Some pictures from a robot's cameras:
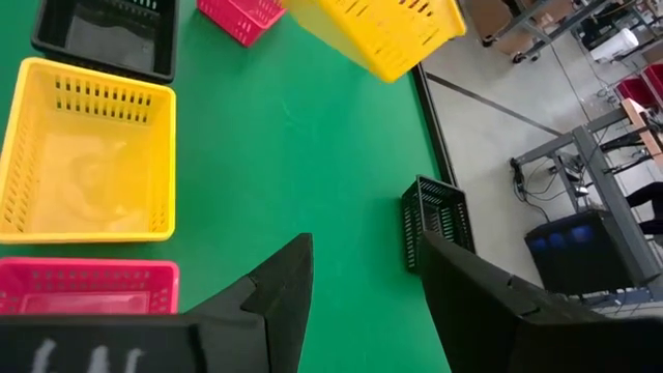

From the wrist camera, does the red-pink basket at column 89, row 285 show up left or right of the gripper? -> Left
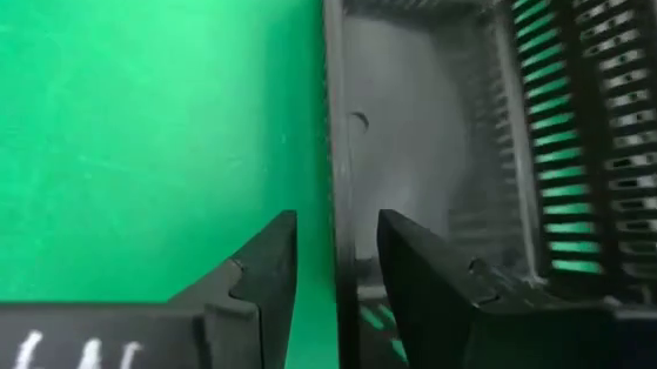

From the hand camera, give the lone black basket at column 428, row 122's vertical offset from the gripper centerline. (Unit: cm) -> 1.5cm up
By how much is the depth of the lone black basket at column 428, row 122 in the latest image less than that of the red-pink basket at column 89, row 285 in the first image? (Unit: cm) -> 11.3cm
